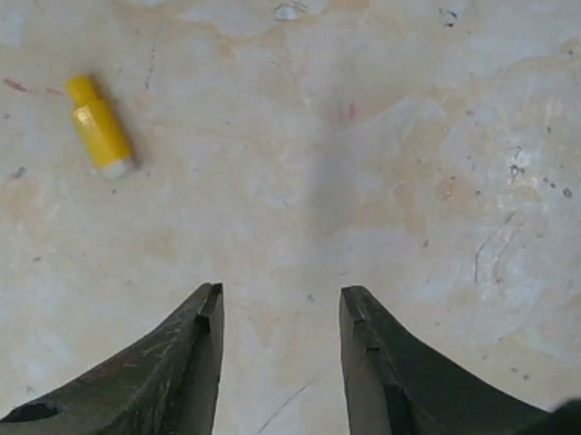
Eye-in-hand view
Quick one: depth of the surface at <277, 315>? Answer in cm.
The depth is 24.7 cm.
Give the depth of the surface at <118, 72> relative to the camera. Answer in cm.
Somewhere near 23.0 cm.
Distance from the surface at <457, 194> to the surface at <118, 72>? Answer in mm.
Around 137 mm.
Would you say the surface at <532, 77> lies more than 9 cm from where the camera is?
Yep
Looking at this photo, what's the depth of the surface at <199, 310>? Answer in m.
It's roughly 0.119 m from the lens.
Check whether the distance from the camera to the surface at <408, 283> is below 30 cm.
Yep
